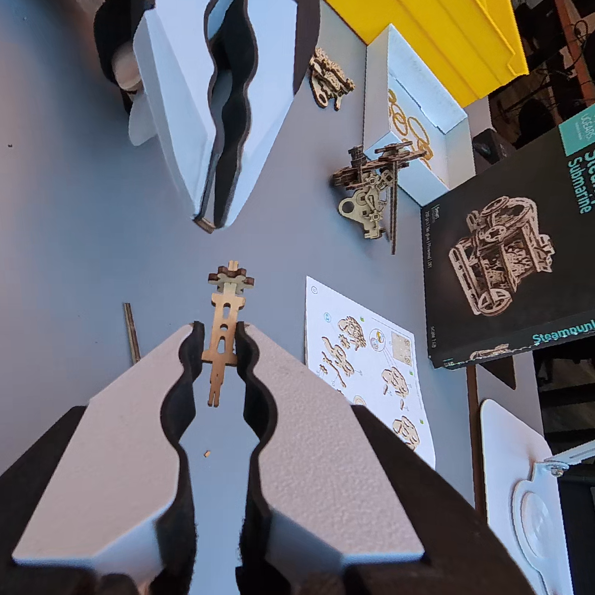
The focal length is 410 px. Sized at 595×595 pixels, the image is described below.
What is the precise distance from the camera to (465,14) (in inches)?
21.25

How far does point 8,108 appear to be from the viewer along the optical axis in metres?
0.20

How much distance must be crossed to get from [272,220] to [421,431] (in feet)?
0.69

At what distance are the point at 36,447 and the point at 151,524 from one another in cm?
3.2

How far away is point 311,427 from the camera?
0.09m

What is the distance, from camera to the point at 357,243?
0.40m

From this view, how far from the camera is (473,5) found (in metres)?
0.53

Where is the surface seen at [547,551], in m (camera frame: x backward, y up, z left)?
(-0.416, -0.260, -0.242)

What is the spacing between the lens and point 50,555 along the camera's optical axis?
2.03 inches

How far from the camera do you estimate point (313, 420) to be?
0.294 ft

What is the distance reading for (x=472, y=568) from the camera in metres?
0.06

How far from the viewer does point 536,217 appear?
40.2 centimetres

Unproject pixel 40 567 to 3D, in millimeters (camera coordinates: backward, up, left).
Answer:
(-50, -42, 39)

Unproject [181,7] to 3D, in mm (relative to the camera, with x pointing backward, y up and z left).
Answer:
(-150, 94, 42)
